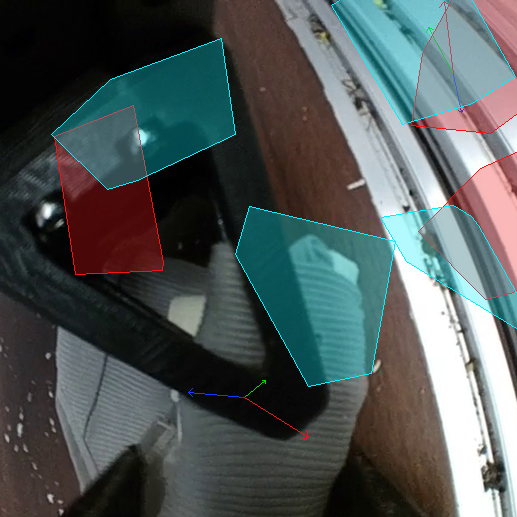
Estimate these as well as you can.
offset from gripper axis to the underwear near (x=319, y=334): right 1.5cm, up 4.3cm
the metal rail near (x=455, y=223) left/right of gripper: right
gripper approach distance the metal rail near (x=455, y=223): 4.6cm
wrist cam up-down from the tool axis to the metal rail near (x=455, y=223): up 5.7cm
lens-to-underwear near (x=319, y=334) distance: 7.7cm
